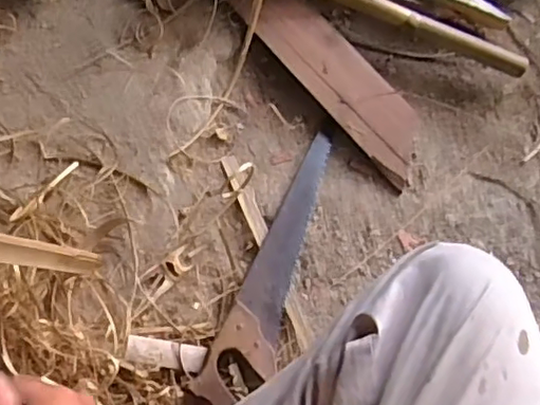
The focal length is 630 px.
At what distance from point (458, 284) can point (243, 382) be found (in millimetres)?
306

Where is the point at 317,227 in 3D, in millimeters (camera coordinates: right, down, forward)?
(57, 31, 805)

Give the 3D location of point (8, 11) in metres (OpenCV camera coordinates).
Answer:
(-0.364, -0.267, 0.838)

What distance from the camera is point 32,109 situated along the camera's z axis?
0.800m

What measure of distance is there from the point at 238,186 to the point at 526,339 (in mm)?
393

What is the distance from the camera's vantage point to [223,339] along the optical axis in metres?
0.731

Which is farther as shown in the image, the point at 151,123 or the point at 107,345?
the point at 151,123

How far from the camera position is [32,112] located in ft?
2.621

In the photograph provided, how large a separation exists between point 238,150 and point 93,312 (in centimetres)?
27.5

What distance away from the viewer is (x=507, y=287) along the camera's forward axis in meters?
0.529

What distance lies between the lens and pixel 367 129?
2.712 feet

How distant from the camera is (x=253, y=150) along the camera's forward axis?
83.4 centimetres

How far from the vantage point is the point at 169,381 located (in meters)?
0.720

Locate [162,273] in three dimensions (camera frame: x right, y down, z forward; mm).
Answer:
(-132, 86, 768)

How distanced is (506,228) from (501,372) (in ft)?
1.232

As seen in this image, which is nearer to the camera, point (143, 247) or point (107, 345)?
point (107, 345)

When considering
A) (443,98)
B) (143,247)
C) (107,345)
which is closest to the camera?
(107,345)

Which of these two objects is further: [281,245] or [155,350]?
[281,245]

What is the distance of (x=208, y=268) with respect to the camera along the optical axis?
2.565 feet

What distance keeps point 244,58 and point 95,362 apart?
0.427m

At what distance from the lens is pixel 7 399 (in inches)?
15.33

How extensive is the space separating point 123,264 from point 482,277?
411mm

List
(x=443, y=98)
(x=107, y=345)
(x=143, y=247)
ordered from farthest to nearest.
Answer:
(x=443, y=98) → (x=143, y=247) → (x=107, y=345)
